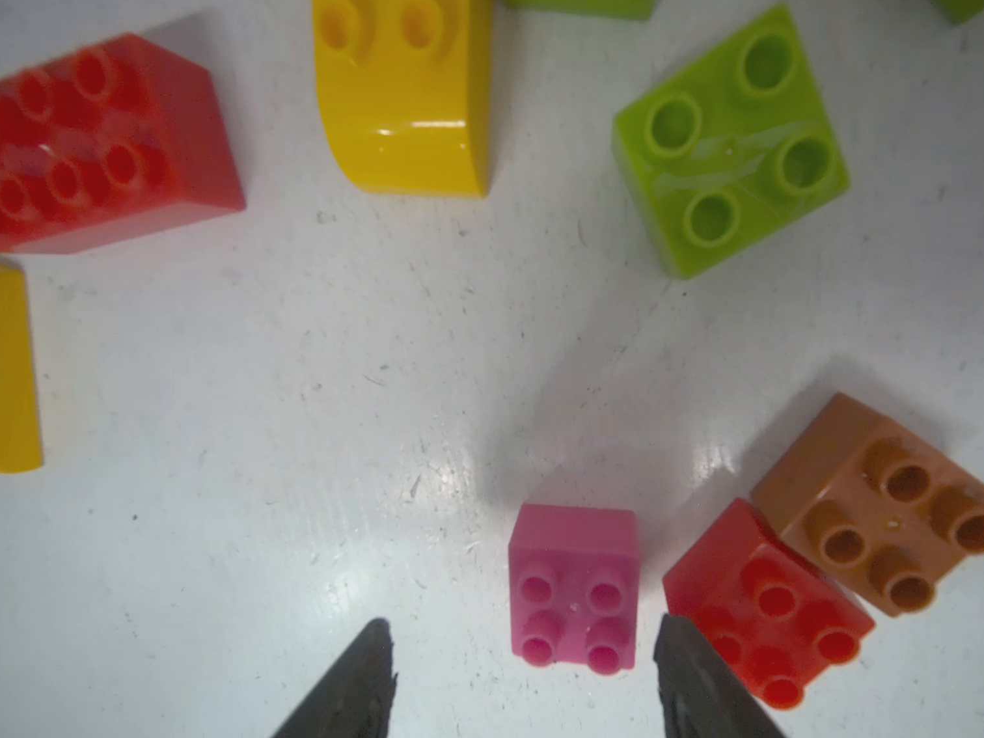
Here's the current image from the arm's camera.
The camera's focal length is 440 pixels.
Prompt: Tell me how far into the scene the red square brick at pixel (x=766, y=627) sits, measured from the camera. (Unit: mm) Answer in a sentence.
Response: The distance from the camera to the red square brick at pixel (x=766, y=627) is 100 mm.

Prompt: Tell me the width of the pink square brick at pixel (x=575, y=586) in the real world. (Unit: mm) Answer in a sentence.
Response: Measured across, the pink square brick at pixel (x=575, y=586) comes to 30 mm.

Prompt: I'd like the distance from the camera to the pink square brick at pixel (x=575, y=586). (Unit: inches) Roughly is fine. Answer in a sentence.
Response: In camera coordinates, the pink square brick at pixel (x=575, y=586) has a depth of 4 in.

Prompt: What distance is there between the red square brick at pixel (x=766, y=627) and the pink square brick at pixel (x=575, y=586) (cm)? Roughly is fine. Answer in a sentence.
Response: The distance from the red square brick at pixel (x=766, y=627) to the pink square brick at pixel (x=575, y=586) is 4 cm.

